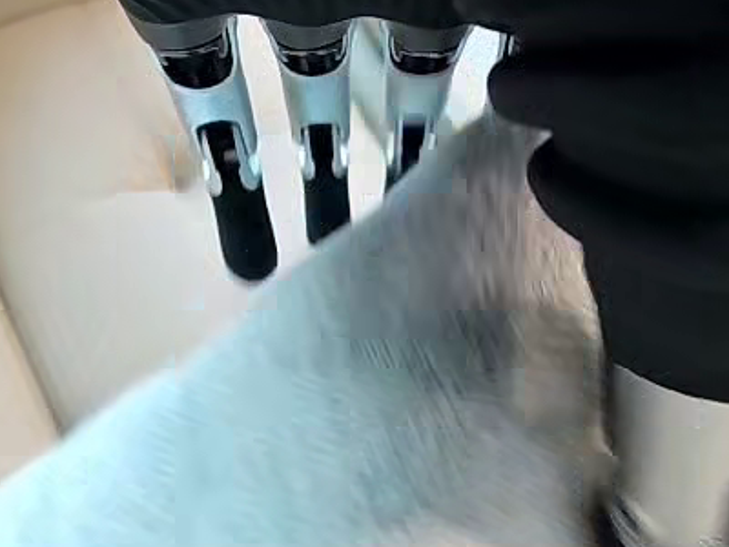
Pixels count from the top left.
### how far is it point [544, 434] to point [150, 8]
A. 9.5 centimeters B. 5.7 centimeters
A. 9.5 centimeters

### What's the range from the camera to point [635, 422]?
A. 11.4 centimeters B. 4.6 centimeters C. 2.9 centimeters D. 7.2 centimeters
D. 7.2 centimeters

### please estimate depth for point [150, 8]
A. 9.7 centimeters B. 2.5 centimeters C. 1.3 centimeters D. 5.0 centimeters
A. 9.7 centimeters

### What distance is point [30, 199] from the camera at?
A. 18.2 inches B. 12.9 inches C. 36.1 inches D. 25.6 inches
A. 18.2 inches

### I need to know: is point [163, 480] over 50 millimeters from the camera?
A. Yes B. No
A. Yes

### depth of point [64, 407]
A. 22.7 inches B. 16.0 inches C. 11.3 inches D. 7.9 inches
B. 16.0 inches

